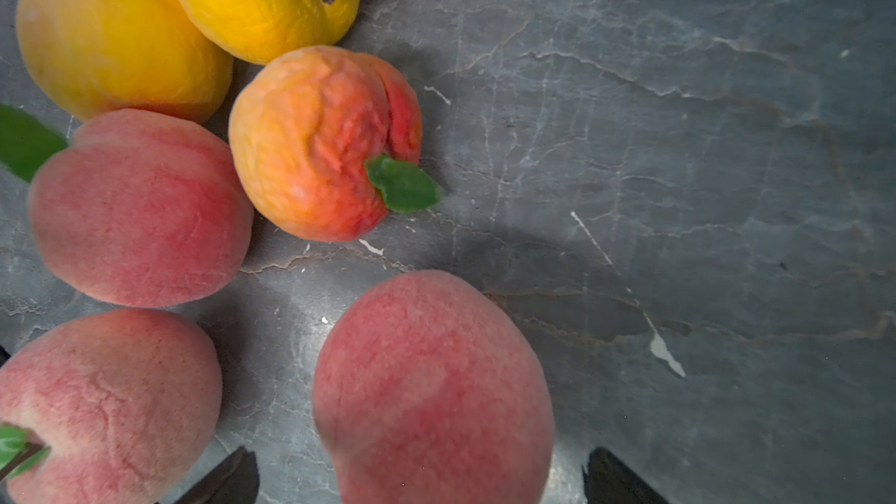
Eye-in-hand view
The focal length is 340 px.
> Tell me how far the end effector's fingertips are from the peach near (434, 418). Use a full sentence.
The gap from the gripper tips to the peach near (434, 418) is around 0.018m.
